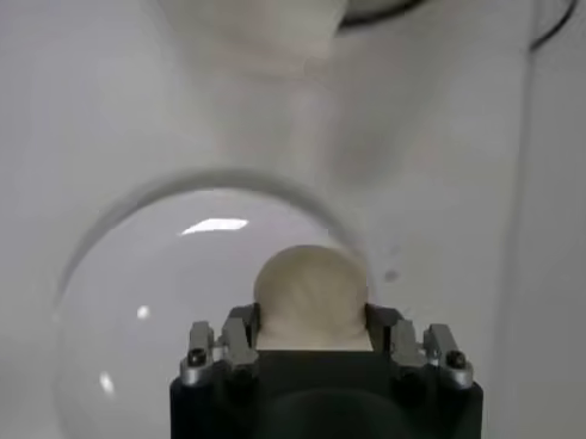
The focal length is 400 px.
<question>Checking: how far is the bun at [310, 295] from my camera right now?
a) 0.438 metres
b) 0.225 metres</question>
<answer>b) 0.225 metres</answer>
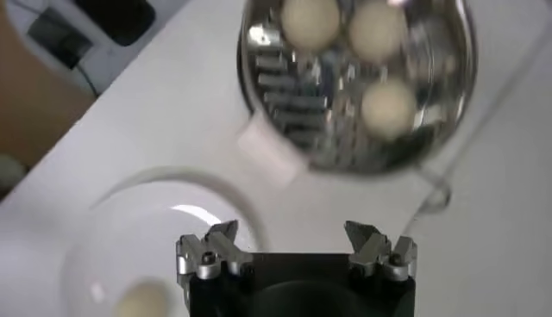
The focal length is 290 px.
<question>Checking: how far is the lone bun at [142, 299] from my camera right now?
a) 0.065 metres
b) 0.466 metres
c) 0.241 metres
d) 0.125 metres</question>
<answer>b) 0.466 metres</answer>
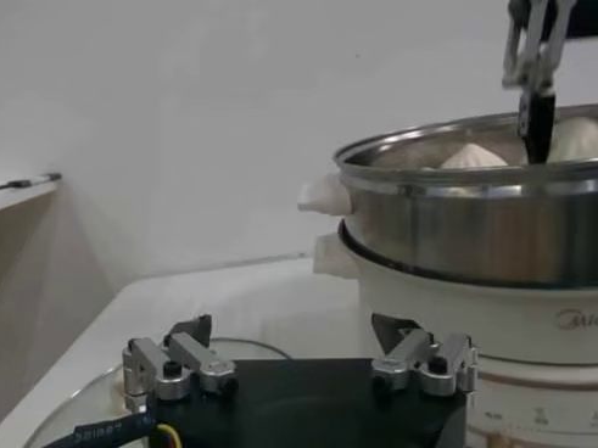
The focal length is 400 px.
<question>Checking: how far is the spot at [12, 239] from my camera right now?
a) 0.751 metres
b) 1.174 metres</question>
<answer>a) 0.751 metres</answer>
